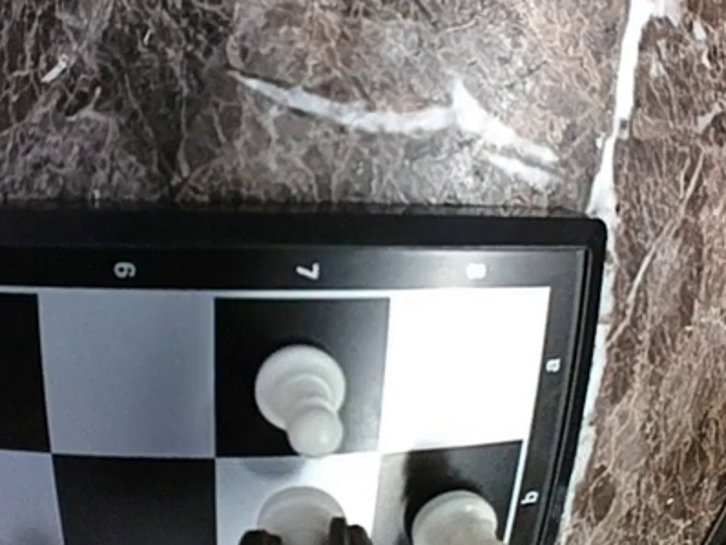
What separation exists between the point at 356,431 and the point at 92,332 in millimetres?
52

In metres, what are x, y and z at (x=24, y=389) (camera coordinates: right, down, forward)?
(-0.061, 0.022, 0.102)

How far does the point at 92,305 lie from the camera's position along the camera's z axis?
0.333 feet

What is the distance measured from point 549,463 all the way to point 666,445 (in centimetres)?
5.5

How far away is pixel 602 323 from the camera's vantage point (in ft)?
0.478

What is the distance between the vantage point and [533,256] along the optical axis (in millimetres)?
119

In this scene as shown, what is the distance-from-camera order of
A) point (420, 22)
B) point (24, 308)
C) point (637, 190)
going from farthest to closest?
point (637, 190) → point (420, 22) → point (24, 308)

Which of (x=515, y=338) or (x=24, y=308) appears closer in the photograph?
(x=24, y=308)

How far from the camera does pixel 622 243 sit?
0.143 metres

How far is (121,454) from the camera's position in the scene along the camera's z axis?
0.108 meters

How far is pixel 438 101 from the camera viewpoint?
0.125 m

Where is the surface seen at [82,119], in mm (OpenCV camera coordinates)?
(-54, -29, 109)

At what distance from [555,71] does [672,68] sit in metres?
0.035

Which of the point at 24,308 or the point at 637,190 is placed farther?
the point at 637,190

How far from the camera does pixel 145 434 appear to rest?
0.109m

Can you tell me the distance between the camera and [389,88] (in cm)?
12.2

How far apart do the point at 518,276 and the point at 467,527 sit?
0.164 feet

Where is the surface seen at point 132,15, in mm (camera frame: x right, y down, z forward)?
(-44, -49, 107)

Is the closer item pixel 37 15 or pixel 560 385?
pixel 37 15

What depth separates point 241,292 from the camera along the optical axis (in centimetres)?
10.7

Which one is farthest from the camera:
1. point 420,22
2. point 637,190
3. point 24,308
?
point 637,190
